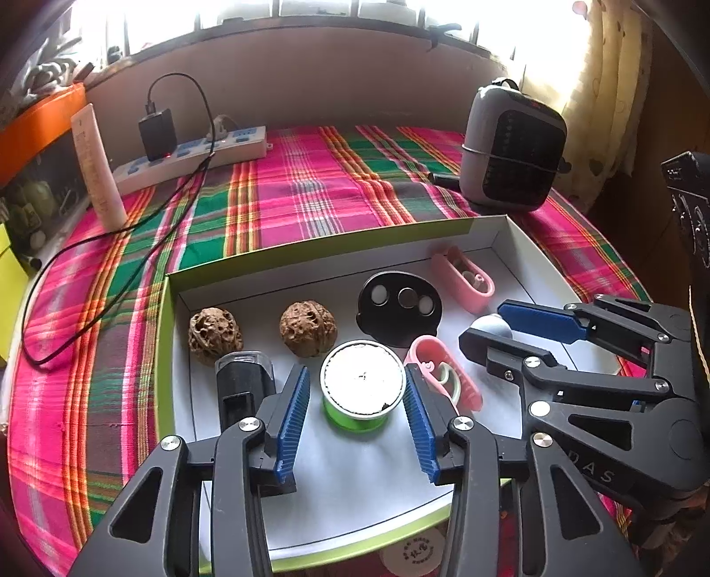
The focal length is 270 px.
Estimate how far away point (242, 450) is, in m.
0.065
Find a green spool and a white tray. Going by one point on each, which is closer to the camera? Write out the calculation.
Green spool: pixel (362, 386), depth ≈ 10.2 cm
White tray: pixel (501, 231), depth ≈ 19.4 cm
Compare the depths: 10.2 < 19.4
Closer: green spool
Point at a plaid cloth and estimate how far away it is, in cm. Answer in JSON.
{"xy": [310, 187], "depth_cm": 25.0}
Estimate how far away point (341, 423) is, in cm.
11.8
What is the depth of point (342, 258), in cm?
16.5
